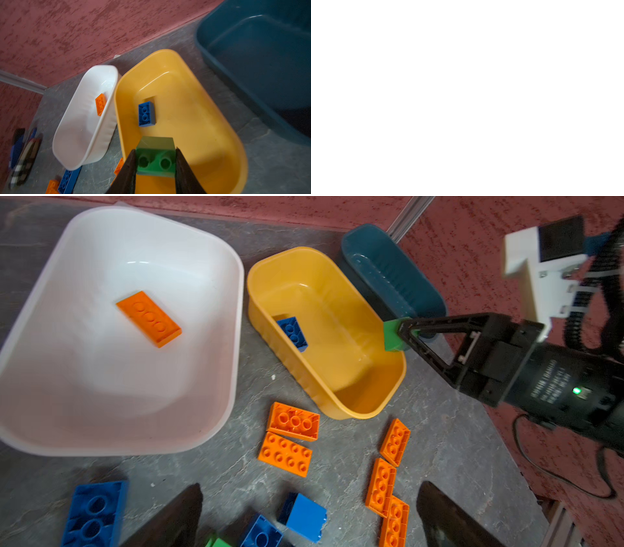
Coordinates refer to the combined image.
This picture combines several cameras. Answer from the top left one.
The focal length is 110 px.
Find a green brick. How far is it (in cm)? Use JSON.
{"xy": [155, 159], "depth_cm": 8.4}
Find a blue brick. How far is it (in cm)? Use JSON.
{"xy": [146, 114], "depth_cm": 24.2}
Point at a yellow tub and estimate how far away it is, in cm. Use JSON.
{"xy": [201, 125], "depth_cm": 20.2}
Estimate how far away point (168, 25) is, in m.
0.350
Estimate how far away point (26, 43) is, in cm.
39.7
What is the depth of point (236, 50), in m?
0.221
